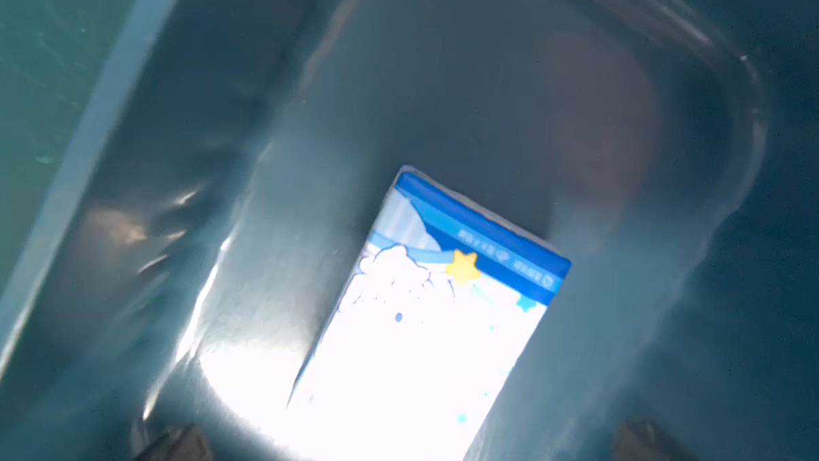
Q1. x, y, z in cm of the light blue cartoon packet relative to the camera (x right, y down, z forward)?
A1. (1.4, 2.1, 12.3)

